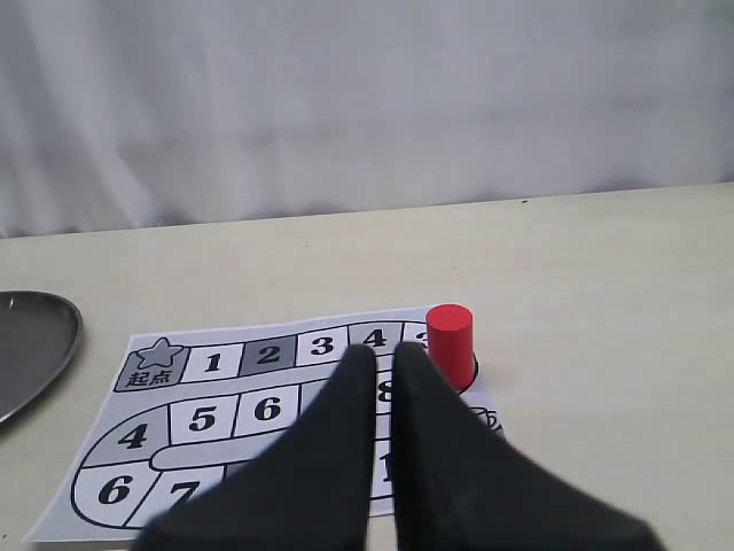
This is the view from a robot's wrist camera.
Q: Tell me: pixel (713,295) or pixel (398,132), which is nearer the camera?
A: pixel (713,295)
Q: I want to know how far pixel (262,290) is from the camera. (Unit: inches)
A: 22.6
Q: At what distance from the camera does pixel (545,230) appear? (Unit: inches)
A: 25.2
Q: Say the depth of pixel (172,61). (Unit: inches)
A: 25.7
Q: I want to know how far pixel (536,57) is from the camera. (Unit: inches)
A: 25.7
